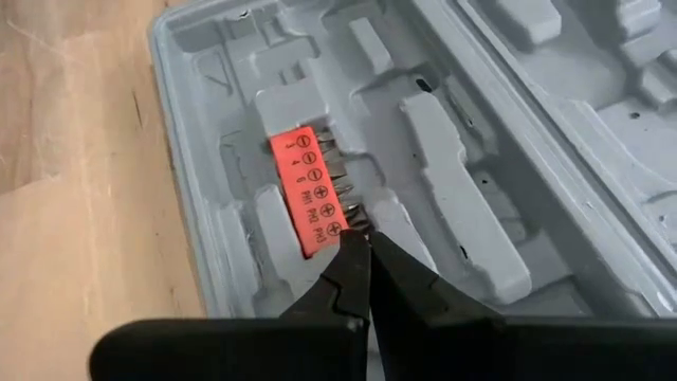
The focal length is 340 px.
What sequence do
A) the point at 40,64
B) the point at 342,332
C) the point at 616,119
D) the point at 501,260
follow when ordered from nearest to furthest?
the point at 342,332, the point at 501,260, the point at 616,119, the point at 40,64

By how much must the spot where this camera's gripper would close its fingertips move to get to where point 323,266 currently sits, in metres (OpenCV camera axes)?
(-0.016, 0.008, 0.013)

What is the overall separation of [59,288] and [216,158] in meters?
0.083

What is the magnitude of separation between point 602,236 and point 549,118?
0.049 meters

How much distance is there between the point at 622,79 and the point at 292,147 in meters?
0.153

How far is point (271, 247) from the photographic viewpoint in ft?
0.422

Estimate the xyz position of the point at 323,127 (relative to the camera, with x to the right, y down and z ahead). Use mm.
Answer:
(-7, -28, 148)

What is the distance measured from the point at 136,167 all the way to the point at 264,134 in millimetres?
64

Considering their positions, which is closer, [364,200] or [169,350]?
[169,350]

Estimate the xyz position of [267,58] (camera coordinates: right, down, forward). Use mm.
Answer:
(-36, -66, 170)

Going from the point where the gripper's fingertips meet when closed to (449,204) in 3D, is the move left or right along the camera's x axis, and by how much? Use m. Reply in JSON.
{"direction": "right", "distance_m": 0.030}

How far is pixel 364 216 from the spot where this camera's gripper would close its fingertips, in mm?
26

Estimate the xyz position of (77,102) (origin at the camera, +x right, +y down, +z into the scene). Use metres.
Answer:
(-0.136, -0.047, 0.177)

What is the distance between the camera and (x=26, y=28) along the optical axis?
20.2 cm

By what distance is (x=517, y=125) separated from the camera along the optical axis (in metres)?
0.134

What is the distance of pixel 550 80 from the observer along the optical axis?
0.156m

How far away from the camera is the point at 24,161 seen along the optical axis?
16.5cm

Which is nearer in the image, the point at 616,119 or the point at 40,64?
the point at 616,119

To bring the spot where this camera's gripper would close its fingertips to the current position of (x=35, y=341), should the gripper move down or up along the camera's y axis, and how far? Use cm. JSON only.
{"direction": "down", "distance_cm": 4.0}

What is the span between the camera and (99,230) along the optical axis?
0.148 m

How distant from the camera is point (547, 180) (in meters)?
0.125

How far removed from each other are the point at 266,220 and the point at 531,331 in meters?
0.110

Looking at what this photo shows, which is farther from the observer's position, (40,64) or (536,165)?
(40,64)

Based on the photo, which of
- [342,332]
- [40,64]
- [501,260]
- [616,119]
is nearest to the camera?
[342,332]

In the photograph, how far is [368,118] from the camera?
154mm

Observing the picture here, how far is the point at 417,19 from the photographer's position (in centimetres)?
16.2

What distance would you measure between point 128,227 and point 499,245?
0.150 m
